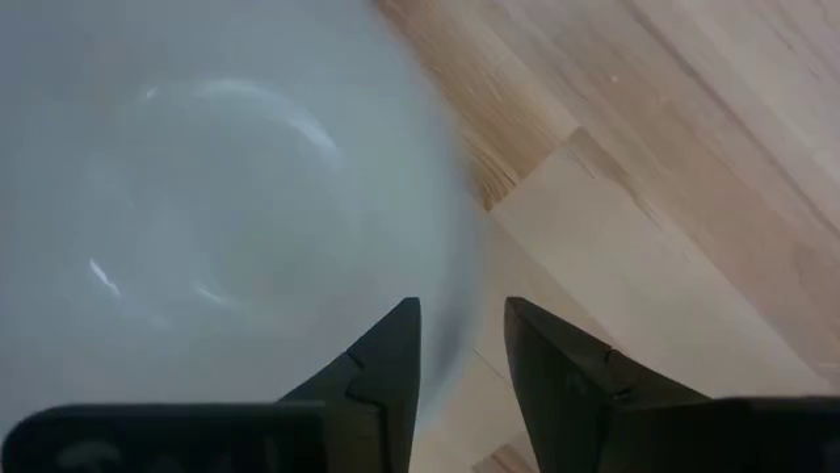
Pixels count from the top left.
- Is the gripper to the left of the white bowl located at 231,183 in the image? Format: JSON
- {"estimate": false}
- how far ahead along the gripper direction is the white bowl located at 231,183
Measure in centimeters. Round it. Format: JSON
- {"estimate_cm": 5}
